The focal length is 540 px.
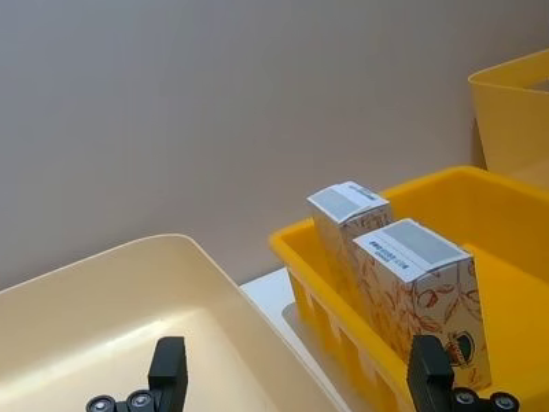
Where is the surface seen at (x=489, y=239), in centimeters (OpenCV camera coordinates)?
(17.2, 2.7, 42.9)

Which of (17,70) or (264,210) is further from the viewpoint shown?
(264,210)

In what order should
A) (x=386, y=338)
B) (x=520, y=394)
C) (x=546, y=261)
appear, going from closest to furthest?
(x=520, y=394) < (x=386, y=338) < (x=546, y=261)

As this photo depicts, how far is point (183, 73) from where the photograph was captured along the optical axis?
45.4cm

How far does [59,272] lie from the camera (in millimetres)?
440

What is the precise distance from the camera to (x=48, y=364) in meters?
0.441

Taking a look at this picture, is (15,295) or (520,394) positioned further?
(15,295)

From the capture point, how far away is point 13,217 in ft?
1.426

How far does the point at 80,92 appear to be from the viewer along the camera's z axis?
430 millimetres

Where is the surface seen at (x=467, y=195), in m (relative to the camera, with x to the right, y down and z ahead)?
(0.157, -0.008, 0.439)

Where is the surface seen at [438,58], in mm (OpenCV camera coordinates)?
(159, -142, 535)

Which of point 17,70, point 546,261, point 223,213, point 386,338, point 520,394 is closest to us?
point 520,394

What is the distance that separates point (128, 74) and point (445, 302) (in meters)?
0.311

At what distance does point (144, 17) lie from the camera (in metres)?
0.434

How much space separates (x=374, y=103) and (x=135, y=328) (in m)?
0.302

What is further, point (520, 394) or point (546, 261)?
point (546, 261)

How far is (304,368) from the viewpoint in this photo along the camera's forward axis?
242 millimetres

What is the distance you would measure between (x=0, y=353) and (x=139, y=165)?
0.625 ft

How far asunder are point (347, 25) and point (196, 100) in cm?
15.2

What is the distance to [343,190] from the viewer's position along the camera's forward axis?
368 millimetres

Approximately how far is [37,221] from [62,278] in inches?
1.97

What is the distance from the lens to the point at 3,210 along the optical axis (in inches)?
16.98

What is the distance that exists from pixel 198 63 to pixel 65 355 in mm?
267
